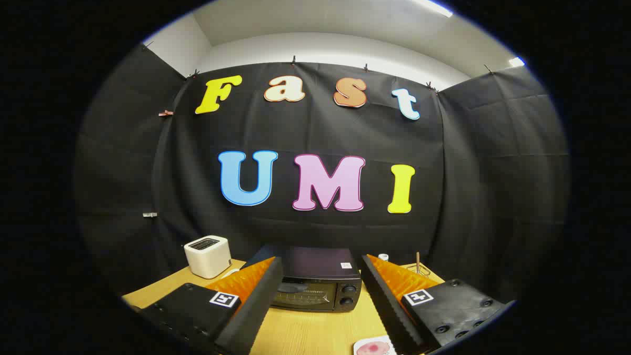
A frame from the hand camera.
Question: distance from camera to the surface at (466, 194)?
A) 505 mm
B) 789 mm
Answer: B

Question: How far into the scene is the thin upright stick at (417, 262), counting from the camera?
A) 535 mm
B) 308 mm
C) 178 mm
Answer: A

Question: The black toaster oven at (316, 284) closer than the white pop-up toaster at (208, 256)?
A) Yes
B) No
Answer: A

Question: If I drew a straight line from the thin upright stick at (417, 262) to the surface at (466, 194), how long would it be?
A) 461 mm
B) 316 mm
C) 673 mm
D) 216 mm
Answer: C

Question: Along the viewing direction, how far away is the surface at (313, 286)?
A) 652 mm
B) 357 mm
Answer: B

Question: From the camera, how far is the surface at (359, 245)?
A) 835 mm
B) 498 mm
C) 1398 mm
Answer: A

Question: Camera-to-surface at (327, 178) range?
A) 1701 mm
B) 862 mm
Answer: B

